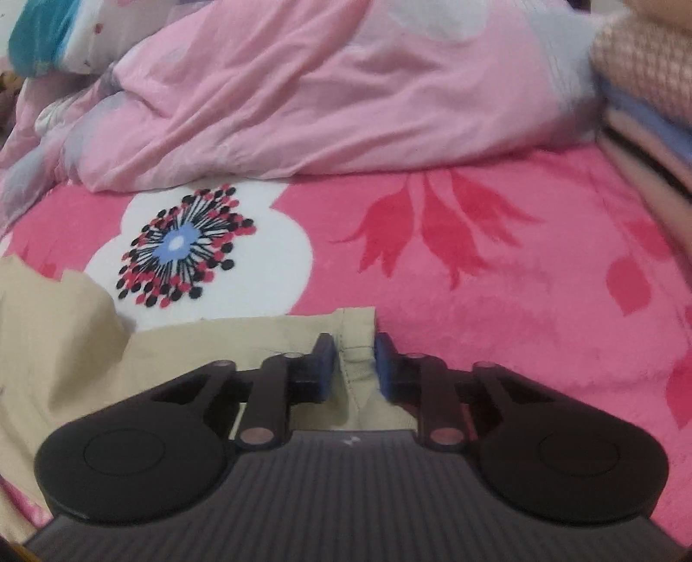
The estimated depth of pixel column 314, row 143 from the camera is 10 inches.
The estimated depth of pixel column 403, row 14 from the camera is 9 inches.
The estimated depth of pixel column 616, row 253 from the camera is 7 inches.
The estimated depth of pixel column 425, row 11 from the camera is 8 inches.
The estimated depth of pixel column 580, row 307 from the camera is 6 inches.
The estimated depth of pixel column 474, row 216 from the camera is 8 inches.
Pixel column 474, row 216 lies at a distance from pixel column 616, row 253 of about 4 inches.
